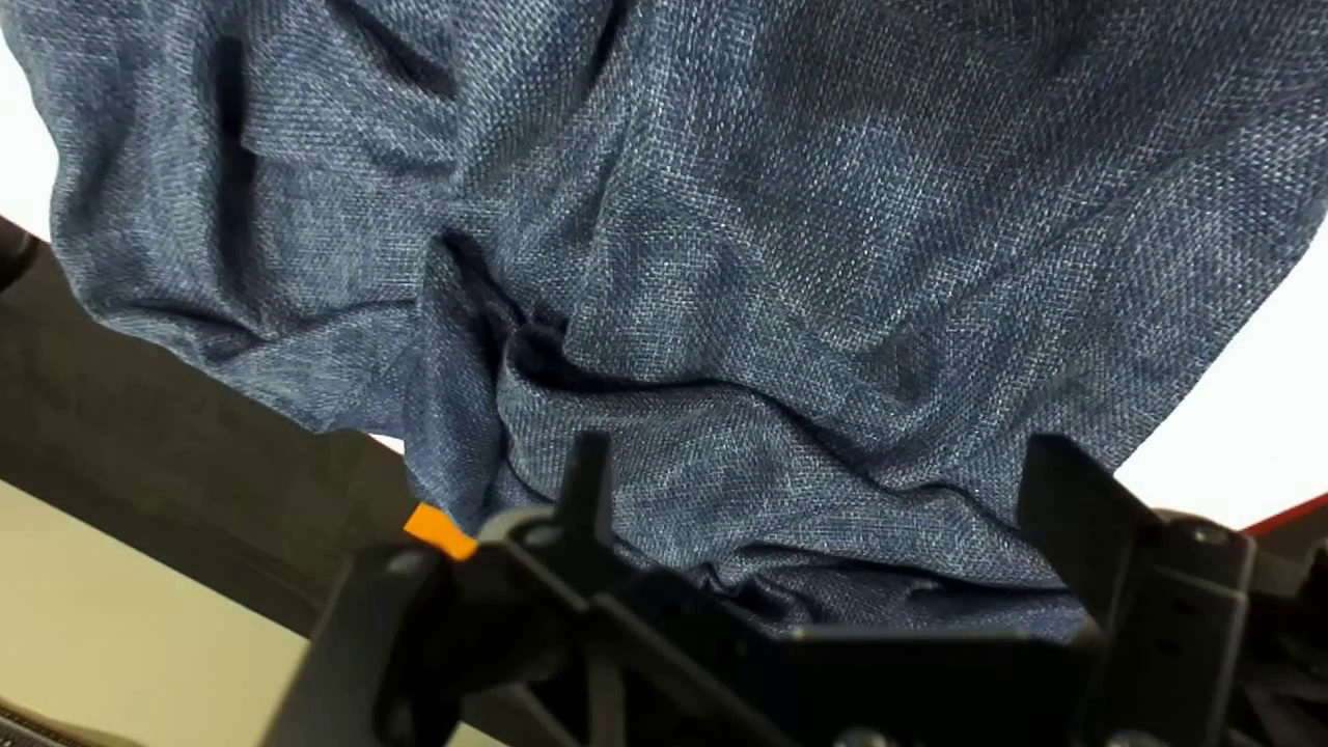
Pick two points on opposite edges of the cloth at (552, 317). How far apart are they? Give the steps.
Real size ≈ 63.0 cm
Endpoints: (98, 317), (1245, 317)
Apparent size = 1245 − 98 = 1147 px
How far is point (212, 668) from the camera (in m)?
1.919
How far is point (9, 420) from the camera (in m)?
1.909
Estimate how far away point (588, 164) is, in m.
0.354
